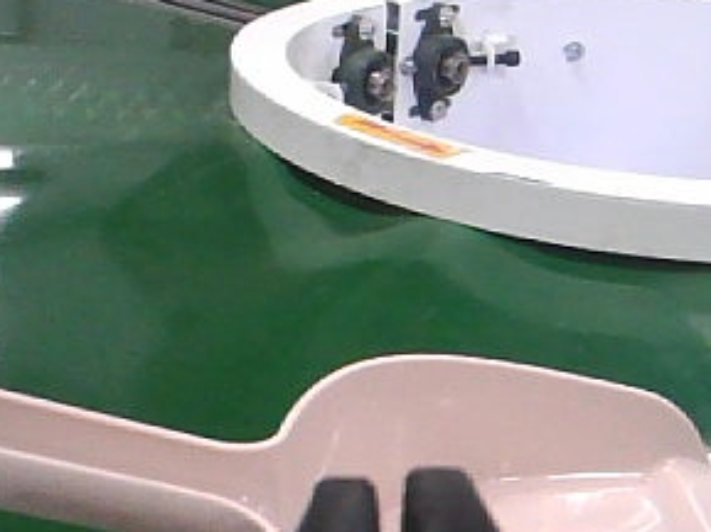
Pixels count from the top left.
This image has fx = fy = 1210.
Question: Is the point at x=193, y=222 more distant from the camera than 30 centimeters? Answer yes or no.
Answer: yes

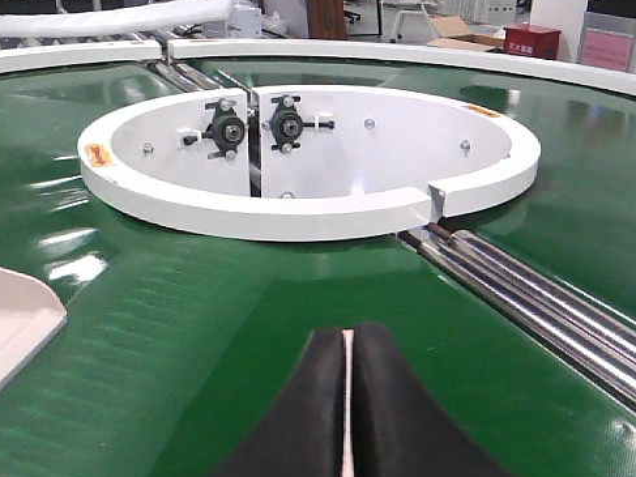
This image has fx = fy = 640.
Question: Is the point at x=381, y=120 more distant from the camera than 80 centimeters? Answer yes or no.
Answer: yes

